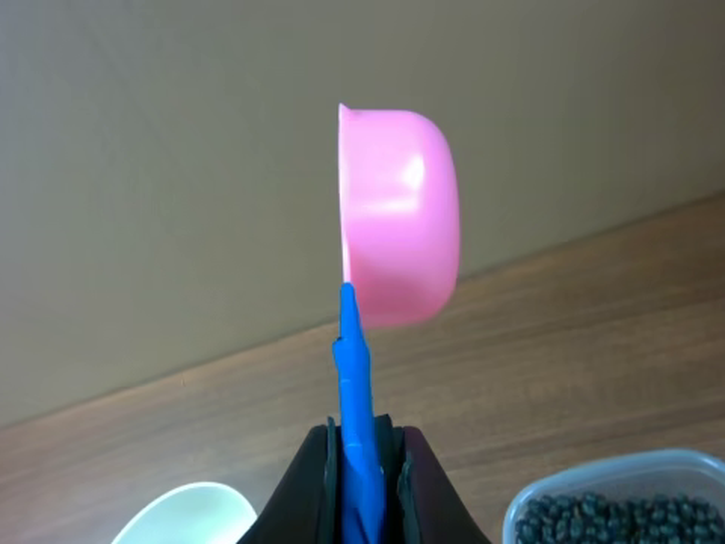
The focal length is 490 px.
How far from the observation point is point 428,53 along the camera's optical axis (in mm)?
437

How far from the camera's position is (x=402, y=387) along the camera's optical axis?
1.759 feet

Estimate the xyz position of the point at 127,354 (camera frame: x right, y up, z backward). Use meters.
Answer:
(-0.324, -0.114, -0.677)

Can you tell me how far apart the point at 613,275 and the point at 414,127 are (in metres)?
0.474

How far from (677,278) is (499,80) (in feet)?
0.898

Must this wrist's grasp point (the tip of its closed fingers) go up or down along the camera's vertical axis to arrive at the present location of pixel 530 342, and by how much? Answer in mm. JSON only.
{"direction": "down", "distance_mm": 39}

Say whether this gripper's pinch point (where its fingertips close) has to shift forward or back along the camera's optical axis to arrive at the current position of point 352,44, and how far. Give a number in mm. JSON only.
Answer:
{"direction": "forward", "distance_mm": 334}

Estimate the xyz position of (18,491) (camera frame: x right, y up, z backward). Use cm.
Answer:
(-46.0, -29.4, -65.6)

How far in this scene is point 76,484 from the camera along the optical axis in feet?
2.049

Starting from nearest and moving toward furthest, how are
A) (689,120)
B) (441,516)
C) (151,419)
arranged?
(441,516)
(689,120)
(151,419)

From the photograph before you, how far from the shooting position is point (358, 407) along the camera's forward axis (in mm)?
82

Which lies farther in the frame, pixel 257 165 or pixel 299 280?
pixel 299 280

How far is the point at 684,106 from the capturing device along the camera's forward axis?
484 mm

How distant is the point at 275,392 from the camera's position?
0.602 meters

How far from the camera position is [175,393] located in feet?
2.197

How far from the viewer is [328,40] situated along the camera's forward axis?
0.425 metres

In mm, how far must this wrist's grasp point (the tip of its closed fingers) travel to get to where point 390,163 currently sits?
72

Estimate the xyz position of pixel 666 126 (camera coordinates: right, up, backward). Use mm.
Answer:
(314, 150, -496)

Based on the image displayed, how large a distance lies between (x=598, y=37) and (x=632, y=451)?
1.193ft

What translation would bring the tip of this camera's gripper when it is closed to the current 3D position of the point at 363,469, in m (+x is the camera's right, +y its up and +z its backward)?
(-0.001, 0.004, 0.018)

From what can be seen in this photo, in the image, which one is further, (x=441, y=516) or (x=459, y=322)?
(x=459, y=322)

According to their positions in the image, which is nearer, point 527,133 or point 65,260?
point 527,133

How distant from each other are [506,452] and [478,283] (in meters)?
0.216

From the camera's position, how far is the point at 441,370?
53.2cm

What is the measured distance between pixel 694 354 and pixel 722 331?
3.6 centimetres

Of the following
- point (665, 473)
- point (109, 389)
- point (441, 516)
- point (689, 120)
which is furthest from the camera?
point (109, 389)

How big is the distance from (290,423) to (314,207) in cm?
24.6
